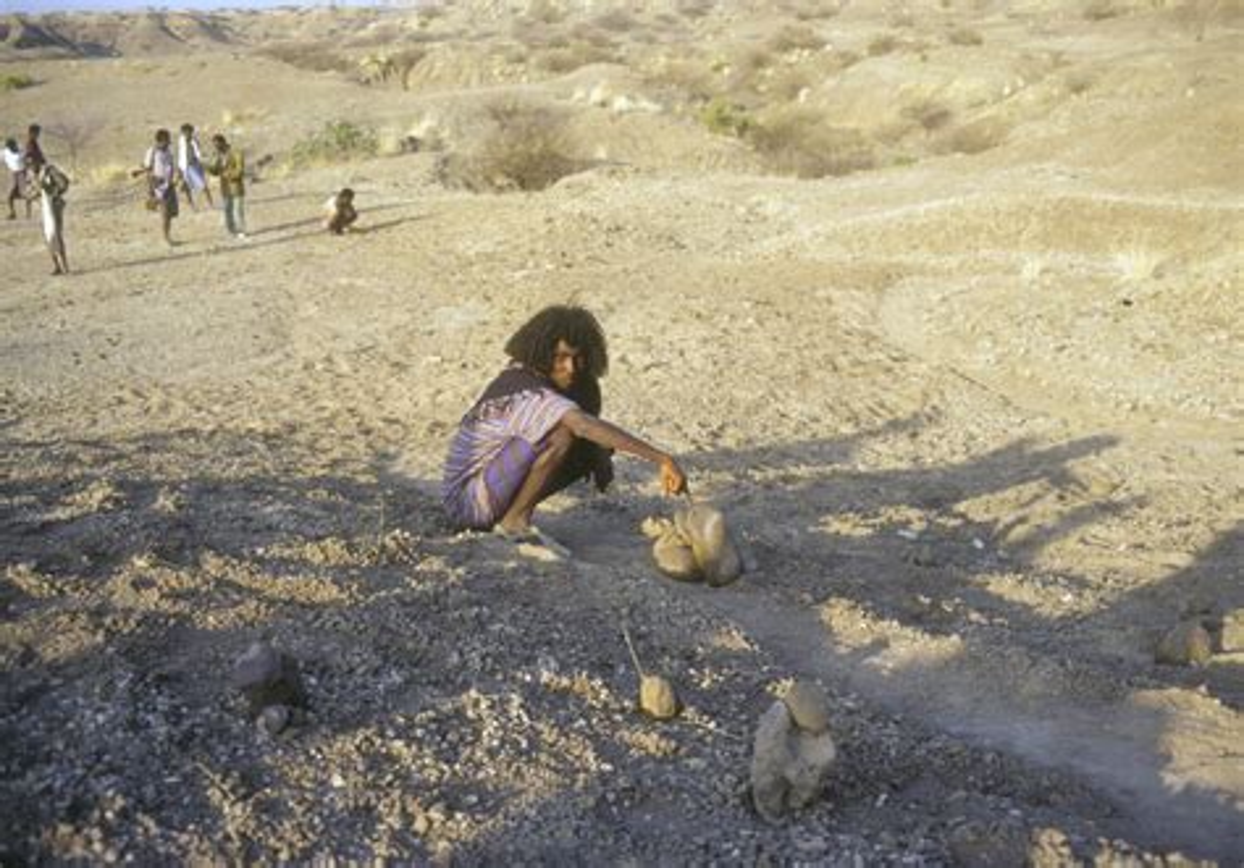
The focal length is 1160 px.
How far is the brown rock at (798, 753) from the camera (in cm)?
314.3
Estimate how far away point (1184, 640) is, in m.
4.77
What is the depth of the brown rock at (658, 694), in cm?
365.8
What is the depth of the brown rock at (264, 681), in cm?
334.0
